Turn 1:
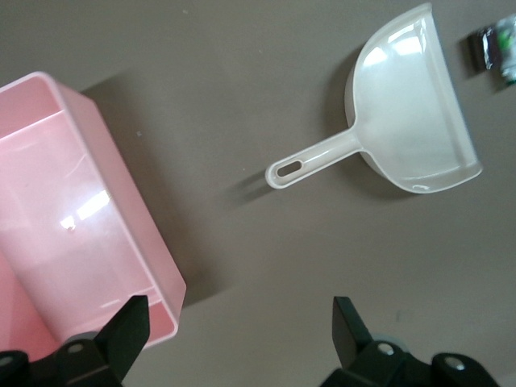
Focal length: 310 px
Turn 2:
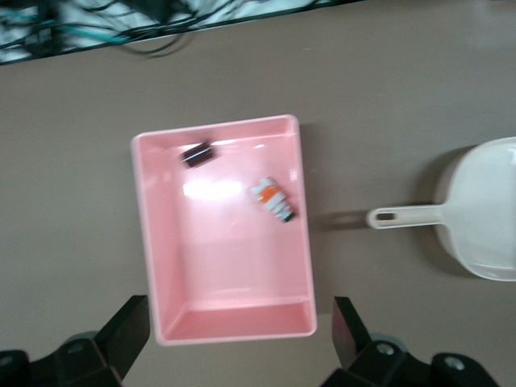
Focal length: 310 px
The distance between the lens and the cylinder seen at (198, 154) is 53.9 cm.
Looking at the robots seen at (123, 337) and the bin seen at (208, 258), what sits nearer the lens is the robots.
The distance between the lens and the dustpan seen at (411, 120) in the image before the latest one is 42.6 cm.
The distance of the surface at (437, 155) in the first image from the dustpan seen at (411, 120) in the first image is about 6.3 cm.
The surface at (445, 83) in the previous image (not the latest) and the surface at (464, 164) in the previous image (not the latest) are 11.4 cm apart.
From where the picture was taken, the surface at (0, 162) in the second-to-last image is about 42.2 cm away.
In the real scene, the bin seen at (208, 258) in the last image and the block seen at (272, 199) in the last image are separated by 15.9 cm, point to point.
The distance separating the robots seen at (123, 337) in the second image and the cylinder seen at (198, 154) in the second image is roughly 43.9 cm.
